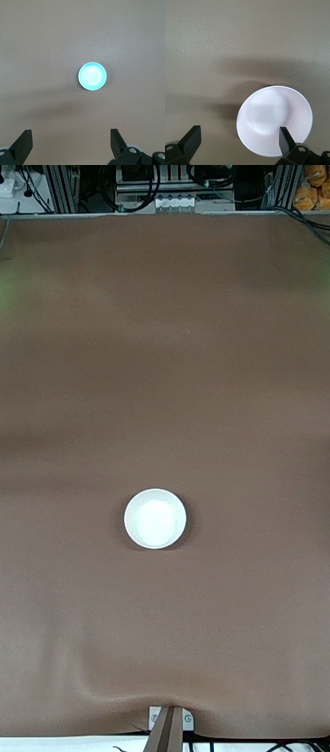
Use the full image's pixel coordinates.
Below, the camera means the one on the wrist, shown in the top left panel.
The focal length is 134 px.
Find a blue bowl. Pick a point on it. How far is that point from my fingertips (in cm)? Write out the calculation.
Where the fingertips would meet: at (71, 131), depth ≈ 16.4 cm
Blue bowl: at (92, 76), depth ≈ 59.2 cm
Ahead = object depth − fingertip depth = 59.2 − 16.4 = 42.8 cm
Right of the fingertips ≈ 6.6 cm
Down from the fingertips ≈ -8.9 cm
Straight-line distance = √(ahead² + right² + down²) = √(42.8² + 6.6² + (-8.9)²) = 44.2 cm
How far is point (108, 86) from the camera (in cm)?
60.8
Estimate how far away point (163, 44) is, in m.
0.58
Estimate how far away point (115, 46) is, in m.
0.58
